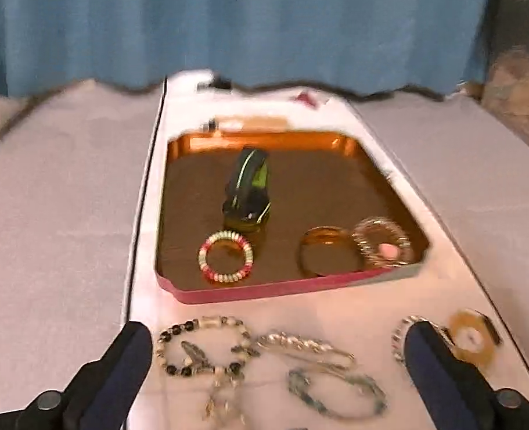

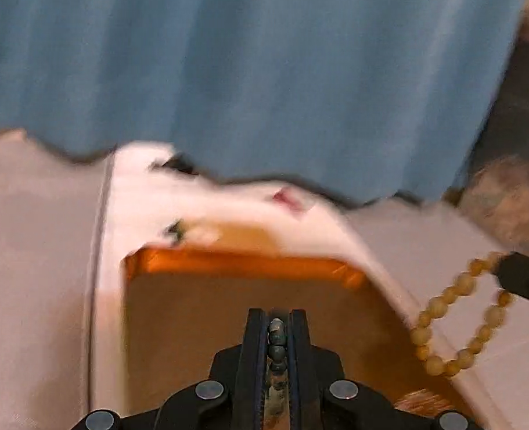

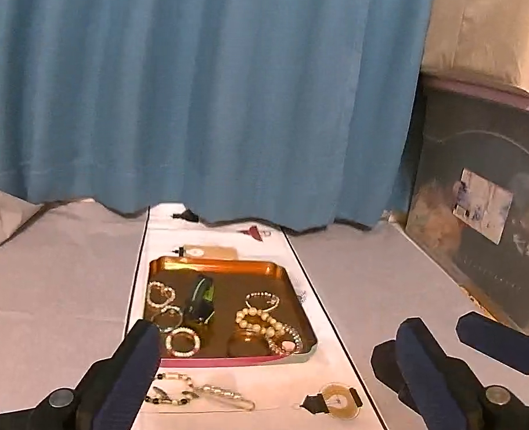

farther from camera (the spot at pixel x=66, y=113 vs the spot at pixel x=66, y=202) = spot at pixel x=66, y=202
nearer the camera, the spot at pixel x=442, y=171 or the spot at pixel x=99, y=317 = spot at pixel x=99, y=317
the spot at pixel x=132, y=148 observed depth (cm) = 71.6
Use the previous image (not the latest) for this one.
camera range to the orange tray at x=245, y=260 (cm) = 34.2
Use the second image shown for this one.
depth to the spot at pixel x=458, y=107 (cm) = 53.1
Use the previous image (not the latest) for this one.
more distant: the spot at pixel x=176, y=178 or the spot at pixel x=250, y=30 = spot at pixel x=176, y=178
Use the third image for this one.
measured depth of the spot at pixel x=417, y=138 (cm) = 86.3
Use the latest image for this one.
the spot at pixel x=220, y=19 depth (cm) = 63.9
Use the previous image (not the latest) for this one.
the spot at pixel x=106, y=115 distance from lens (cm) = 40.8
